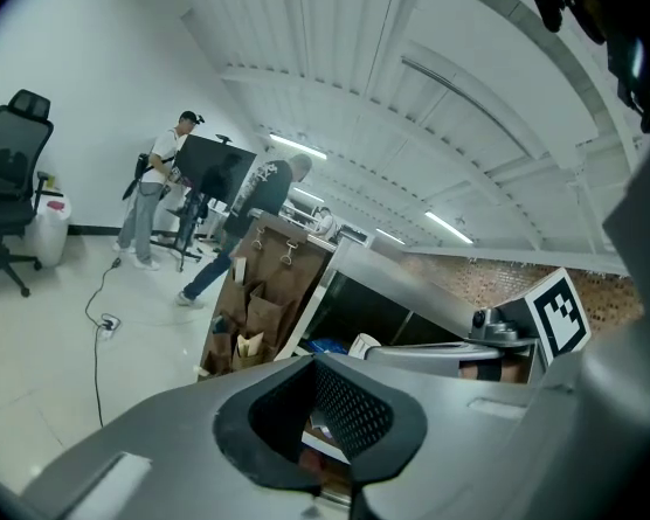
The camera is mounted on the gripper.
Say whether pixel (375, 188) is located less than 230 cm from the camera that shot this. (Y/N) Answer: N
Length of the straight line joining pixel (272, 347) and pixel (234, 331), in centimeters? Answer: approx. 14.3 cm
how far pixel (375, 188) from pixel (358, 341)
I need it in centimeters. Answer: approx. 363.3 cm
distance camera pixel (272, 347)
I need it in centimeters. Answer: approx. 47.0 cm
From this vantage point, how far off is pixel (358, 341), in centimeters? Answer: approx. 43.9 cm
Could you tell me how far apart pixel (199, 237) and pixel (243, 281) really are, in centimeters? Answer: approx. 316.2 cm
